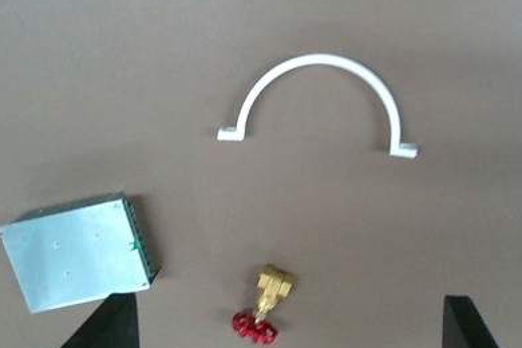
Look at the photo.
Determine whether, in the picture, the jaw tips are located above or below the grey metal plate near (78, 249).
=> below
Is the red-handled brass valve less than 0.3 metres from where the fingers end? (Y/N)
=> N
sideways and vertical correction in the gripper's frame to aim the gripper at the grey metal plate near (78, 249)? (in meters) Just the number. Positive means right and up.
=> (-0.236, -0.091)
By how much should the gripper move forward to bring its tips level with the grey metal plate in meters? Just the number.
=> 0.347
